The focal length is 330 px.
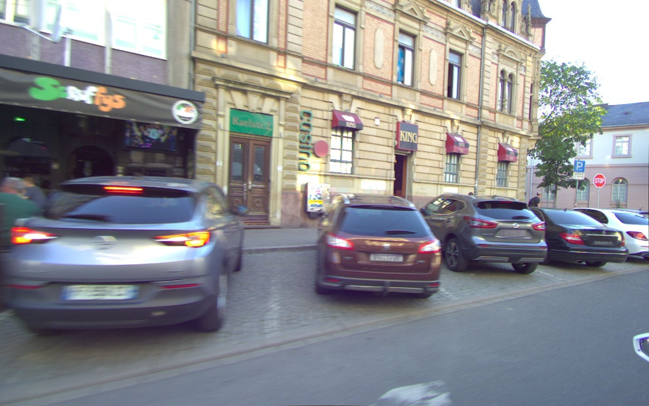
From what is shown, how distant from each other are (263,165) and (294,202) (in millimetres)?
1648

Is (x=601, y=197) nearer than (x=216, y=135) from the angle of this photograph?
No

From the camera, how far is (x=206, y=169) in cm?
1030

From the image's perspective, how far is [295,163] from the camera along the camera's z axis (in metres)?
12.1

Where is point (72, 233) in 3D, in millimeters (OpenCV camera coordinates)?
(-2066, 223, 2697)

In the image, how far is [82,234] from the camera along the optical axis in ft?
9.03

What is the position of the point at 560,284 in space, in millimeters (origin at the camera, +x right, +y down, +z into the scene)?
(4480, 1458, 6394)

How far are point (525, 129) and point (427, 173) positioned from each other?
9.11m

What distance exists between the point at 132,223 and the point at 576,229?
29.1 ft

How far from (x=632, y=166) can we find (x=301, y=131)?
3916 cm

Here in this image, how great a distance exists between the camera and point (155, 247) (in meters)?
2.90

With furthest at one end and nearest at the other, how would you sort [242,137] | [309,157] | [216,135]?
1. [309,157]
2. [242,137]
3. [216,135]

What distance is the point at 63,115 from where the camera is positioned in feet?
26.7

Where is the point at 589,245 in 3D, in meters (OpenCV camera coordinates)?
(6.08, 0.89, 7.72)

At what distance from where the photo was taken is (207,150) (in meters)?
10.4

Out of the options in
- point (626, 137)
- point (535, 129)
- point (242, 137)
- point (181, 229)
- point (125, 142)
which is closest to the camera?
point (181, 229)

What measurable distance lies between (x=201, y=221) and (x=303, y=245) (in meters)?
5.33

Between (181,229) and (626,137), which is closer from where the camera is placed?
(181,229)

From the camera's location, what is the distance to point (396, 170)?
16586 mm

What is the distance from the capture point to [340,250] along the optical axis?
429 centimetres

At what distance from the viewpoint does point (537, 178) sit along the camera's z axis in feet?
128

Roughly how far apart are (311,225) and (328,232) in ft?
26.0

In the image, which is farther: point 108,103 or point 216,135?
point 216,135
